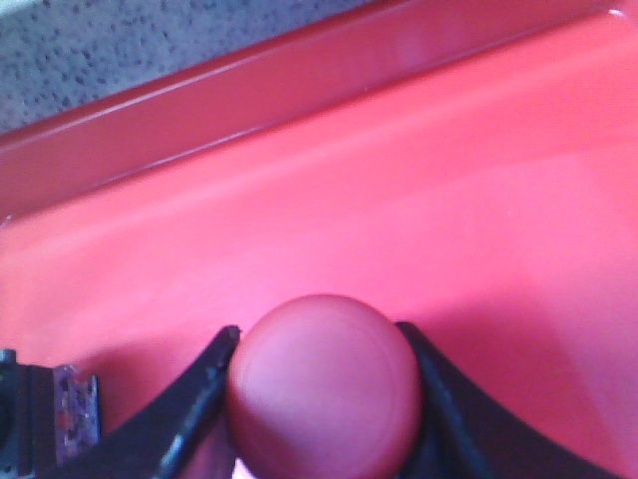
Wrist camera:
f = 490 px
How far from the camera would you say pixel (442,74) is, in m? 0.204
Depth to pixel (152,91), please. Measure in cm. 17.7
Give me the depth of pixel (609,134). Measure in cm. 18.2
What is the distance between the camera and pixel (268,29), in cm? 15.5
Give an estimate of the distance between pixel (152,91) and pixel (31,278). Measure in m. 0.094
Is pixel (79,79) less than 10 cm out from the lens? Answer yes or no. no
